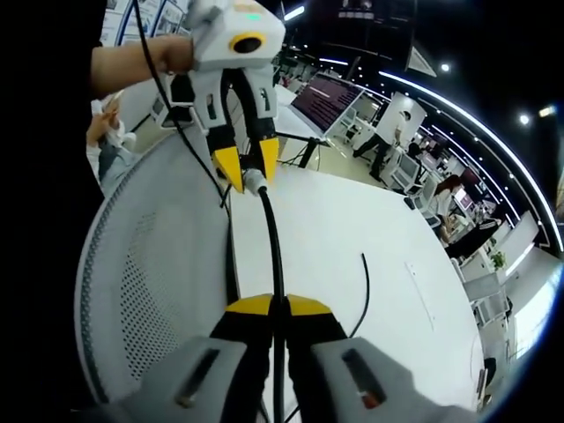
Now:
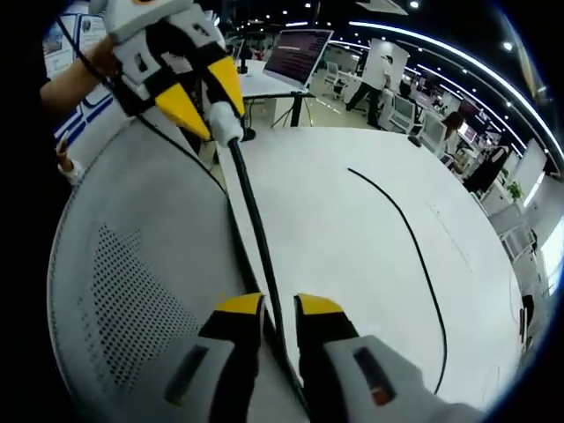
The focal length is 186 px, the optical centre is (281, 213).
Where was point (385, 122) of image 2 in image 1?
[387, 176]
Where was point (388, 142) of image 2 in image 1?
[384, 201]
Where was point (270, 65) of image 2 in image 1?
[297, 103]
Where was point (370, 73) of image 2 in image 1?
[385, 126]
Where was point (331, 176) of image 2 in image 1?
[325, 225]
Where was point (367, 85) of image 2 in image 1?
[379, 137]
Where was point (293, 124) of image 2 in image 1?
[301, 165]
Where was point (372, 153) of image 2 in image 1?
[366, 210]
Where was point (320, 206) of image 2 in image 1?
[309, 250]
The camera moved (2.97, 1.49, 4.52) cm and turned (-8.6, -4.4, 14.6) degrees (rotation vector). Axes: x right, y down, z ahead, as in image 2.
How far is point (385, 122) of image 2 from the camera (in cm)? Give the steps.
Match in image 1: (387, 176)
Lens distortion: too large to triangulate
Depth by eye: about 271.6 cm
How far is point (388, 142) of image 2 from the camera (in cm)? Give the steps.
Match in image 1: (384, 201)
Lens distortion: too large to triangulate
Depth by eye: about 72.4 cm
